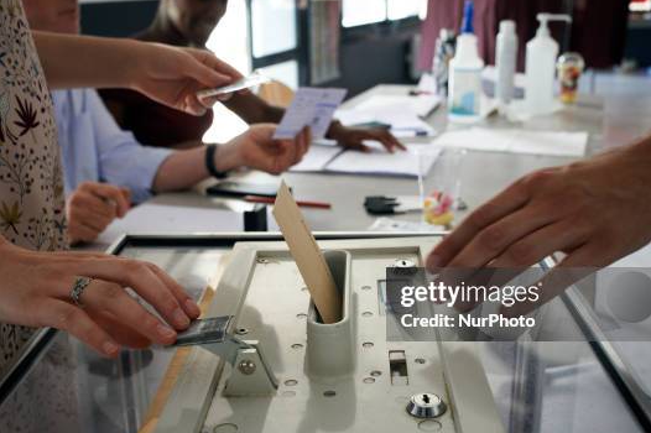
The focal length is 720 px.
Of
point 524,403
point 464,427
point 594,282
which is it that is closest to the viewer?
point 464,427

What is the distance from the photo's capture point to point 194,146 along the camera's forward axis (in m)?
2.04

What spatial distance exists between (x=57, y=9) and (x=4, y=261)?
105 cm

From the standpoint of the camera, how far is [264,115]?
2.09m

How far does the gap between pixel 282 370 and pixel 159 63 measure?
60 centimetres

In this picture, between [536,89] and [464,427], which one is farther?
[536,89]

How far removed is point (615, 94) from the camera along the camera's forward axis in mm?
6843

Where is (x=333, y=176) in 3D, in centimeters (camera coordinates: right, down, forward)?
(2, -10, 170)

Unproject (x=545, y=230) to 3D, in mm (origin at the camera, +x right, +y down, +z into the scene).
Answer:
(185, 12, 608)

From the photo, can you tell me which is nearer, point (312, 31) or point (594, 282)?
point (594, 282)

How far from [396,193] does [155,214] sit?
51cm

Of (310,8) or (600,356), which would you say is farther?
(310,8)

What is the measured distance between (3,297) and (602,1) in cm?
534

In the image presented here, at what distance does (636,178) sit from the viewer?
62 centimetres

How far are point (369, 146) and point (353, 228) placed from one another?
64 centimetres

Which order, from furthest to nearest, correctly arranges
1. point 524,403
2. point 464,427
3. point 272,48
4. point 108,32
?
point 272,48, point 108,32, point 524,403, point 464,427

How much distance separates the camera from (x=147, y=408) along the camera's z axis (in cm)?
52

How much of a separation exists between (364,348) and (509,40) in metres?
1.81

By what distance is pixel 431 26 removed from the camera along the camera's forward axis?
4341 mm

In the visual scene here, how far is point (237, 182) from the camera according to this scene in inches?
64.4

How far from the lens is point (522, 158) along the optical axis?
70.9 inches

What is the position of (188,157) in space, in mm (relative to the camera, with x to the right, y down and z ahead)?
(-312, -134, 1638)

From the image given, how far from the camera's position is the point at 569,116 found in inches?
90.8
